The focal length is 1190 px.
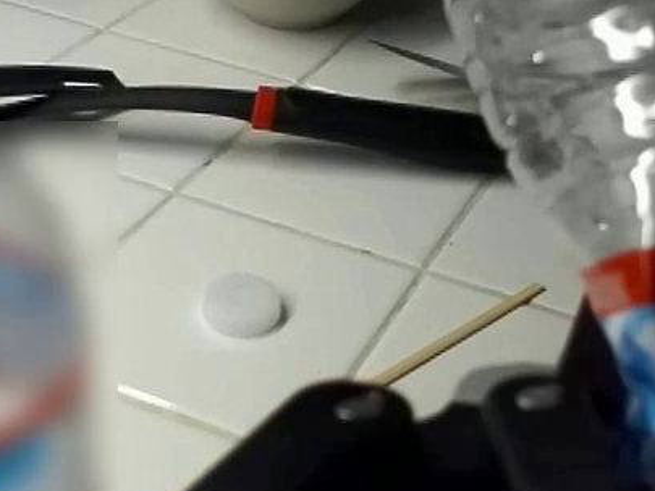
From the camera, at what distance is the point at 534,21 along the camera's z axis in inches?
5.60

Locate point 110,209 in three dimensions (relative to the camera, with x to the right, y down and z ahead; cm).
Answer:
(-8.9, -1.5, 50.1)

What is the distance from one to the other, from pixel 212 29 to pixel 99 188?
0.176 meters

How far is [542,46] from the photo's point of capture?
0.142 meters

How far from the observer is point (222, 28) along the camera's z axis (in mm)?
659

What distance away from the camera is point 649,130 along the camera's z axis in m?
0.135

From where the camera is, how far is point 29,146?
0.542 m

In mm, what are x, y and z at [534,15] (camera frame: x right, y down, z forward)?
(25, -28, 142)

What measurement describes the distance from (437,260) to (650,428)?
1.168 ft

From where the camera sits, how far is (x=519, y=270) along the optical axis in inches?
18.82

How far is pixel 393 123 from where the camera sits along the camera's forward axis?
528 mm

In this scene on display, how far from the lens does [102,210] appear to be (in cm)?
49.9

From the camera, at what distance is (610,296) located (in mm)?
138

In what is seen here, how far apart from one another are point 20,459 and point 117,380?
0.706 feet

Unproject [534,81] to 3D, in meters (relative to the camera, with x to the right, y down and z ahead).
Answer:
(0.025, -0.020, 0.143)

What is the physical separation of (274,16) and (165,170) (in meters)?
0.154
